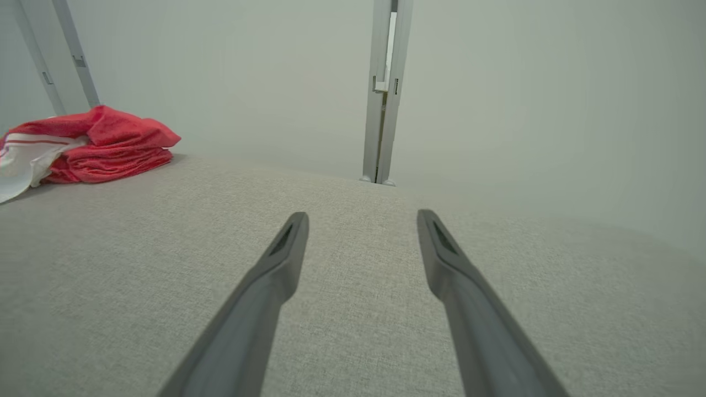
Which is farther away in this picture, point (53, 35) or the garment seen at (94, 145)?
point (53, 35)

